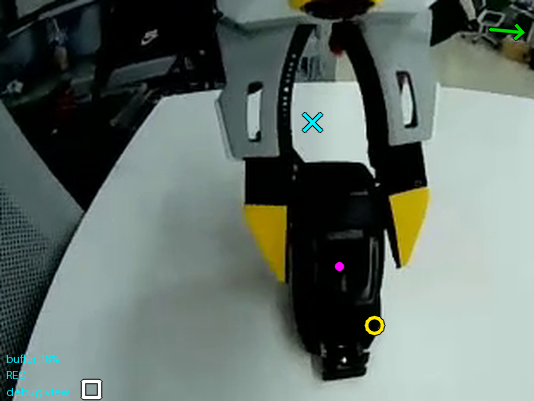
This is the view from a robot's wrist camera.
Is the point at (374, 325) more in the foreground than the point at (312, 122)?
yes
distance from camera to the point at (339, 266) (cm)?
16.3 centimeters
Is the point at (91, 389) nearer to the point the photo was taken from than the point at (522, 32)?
yes
